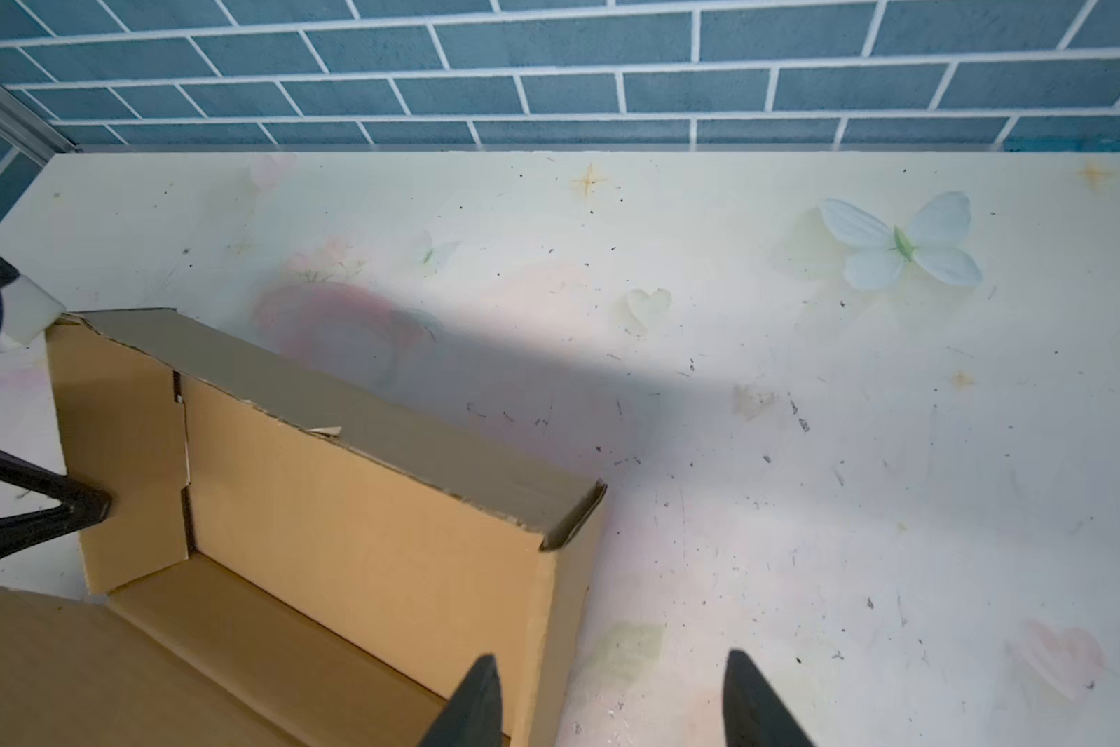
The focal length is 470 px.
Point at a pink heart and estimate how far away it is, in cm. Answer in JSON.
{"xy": [1066, 656], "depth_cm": 24.0}
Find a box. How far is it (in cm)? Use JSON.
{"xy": [323, 548], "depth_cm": 28.7}
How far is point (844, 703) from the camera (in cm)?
24.5
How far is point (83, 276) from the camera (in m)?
0.46
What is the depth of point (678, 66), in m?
0.39
